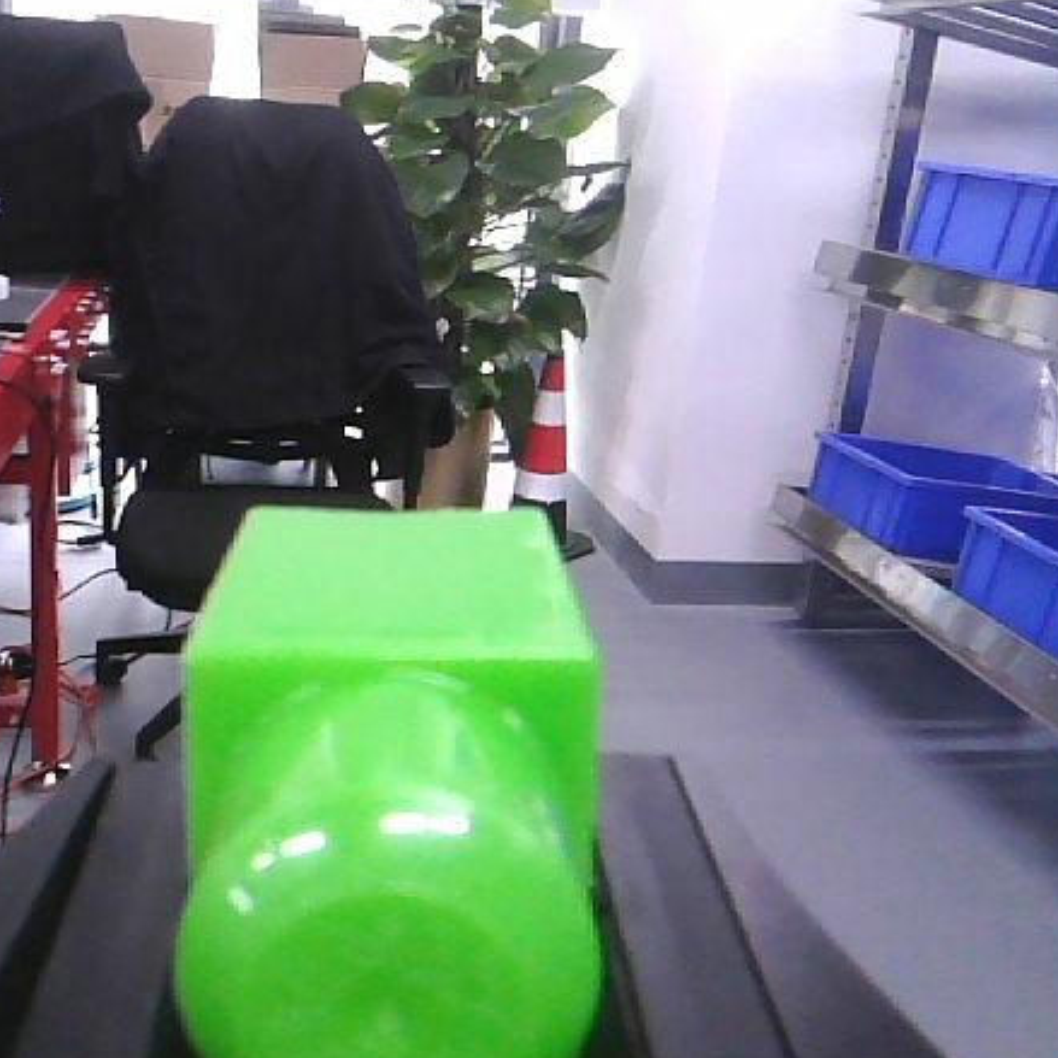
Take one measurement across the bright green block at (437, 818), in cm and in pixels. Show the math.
Actual size ~ 3.1 cm
Edges: (189, 818), (596, 818)
Size in pixels = 596 - 189 = 407 px
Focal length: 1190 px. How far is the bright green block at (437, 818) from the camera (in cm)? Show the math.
Depth = focal length * actual size / size in pixels = 1190 * 3.1 / 407 = 9.1 cm
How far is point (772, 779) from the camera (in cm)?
207.7
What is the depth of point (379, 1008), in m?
0.076
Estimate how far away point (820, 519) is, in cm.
239.4
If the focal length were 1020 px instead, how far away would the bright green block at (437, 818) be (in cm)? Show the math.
Depth = focal length * actual size / size in pixels = 1020 * 3.1 / 407 = 7.8 cm
